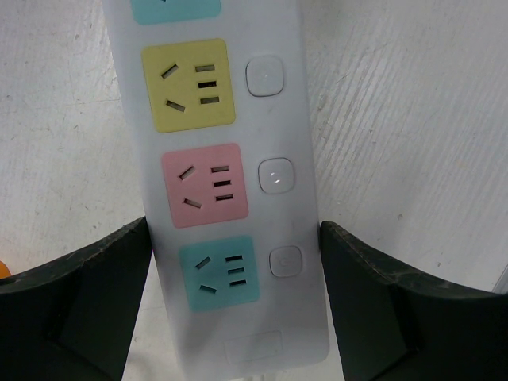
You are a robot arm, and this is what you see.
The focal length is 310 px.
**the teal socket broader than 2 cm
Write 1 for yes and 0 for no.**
1

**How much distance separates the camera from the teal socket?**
14.2 cm.

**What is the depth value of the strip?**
13.1 cm.

